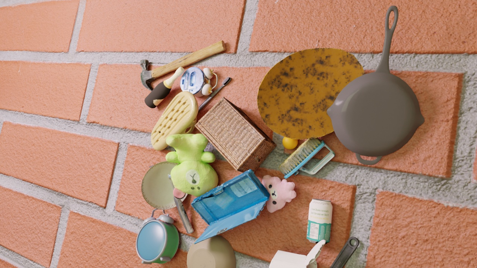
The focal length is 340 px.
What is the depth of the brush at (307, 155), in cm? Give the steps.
Opposite edges: (284, 178), (324, 142)
Real span across the view ≈ 13.6 cm
Span in the image = √((324 - 284)² + (178 - 142)²) = 54 px
Depth = focal length × real span / span in the image = 340 × 13.6 / 54 = 85.6 cm
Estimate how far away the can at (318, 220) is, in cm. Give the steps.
Opposite edges: (319, 199), (315, 242)
Real span across the view ≈ 10.6 cm
Span in the image = √((319 - 315)² + (242 - 199)²) = 43 px
Depth = focal length × real span / span in the image = 340 × 10.6 / 43 = 83.8 cm
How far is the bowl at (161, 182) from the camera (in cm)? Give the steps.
Opposite edges: (162, 161), (162, 209)
Real span across the view ≈ 14.6 cm
Span in the image = 209 - 161 = 48 px
Depth = focal length × real span / span in the image = 340 × 14.6 / 48 = 103.4 cm
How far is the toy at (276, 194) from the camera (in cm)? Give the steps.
Opposite edges: (270, 175), (270, 212)
Real span across the view ≈ 9.5 cm
Span in the image = 212 - 175 = 37 px
Depth = focal length × real span / span in the image = 340 × 9.5 / 37 = 87.3 cm
